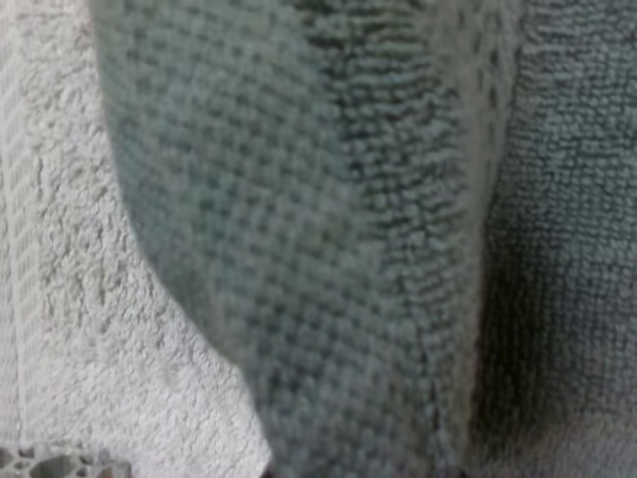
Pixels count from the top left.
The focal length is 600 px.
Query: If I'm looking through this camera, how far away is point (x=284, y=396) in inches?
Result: 3.7 inches
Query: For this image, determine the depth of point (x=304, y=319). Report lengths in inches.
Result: 3.6 inches
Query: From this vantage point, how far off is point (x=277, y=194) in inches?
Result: 3.6 inches
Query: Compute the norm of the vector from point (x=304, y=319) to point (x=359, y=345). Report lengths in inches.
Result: 0.4 inches
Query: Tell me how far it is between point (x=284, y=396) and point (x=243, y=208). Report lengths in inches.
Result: 1.2 inches
